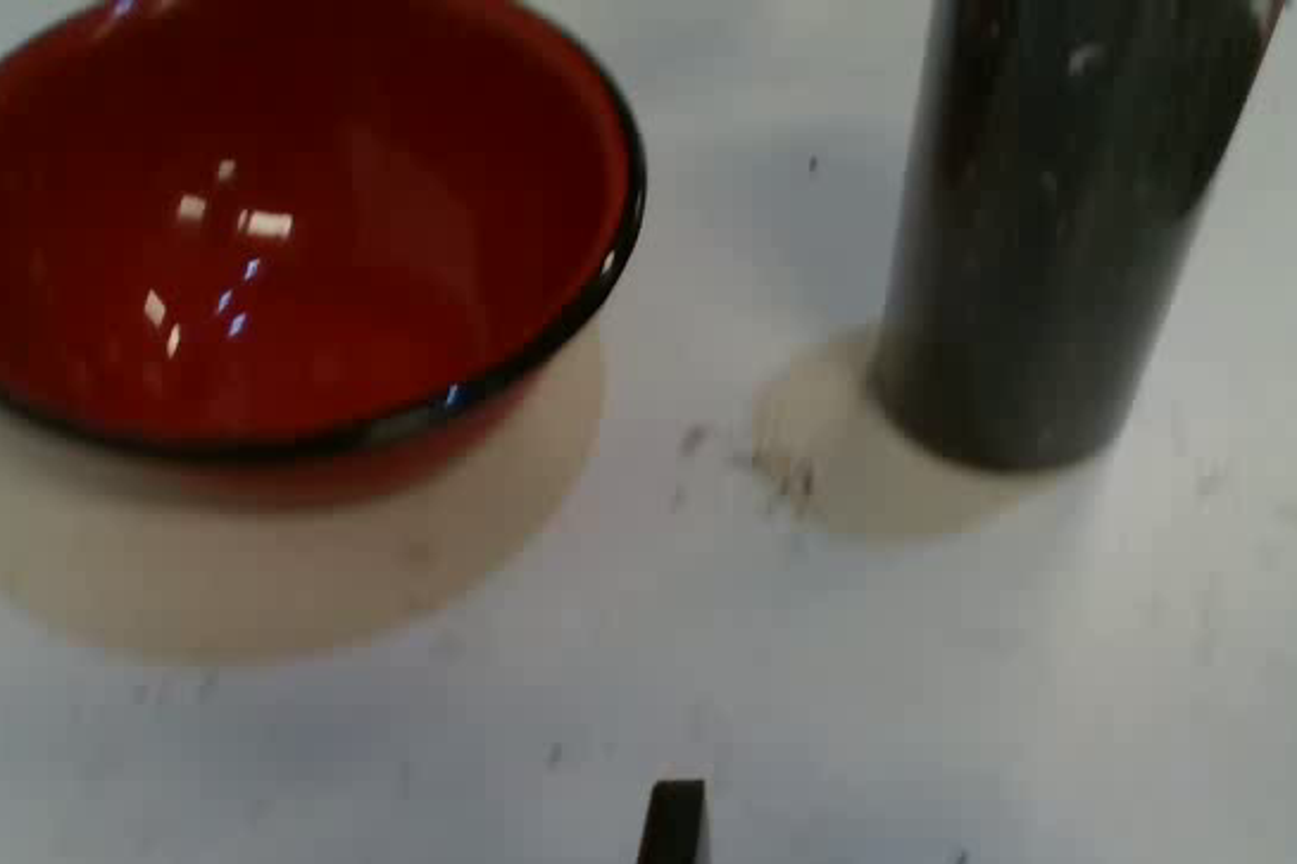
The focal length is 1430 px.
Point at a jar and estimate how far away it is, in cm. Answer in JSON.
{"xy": [1055, 215], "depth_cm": 28.3}
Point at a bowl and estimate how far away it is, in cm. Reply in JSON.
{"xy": [274, 215], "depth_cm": 37.5}
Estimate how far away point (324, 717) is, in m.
0.305
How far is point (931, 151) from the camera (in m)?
0.295
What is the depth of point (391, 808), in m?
0.293
